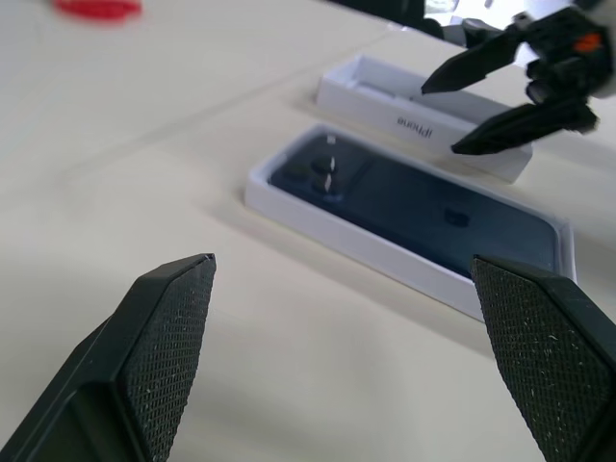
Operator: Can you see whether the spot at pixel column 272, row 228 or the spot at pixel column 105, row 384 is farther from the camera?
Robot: The more distant is the spot at pixel column 272, row 228.
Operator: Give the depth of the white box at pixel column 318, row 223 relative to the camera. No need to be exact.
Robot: About 20 centimetres.
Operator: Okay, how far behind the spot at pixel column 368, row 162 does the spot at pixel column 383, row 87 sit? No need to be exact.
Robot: 15 centimetres behind.
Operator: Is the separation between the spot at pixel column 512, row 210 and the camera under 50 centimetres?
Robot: yes
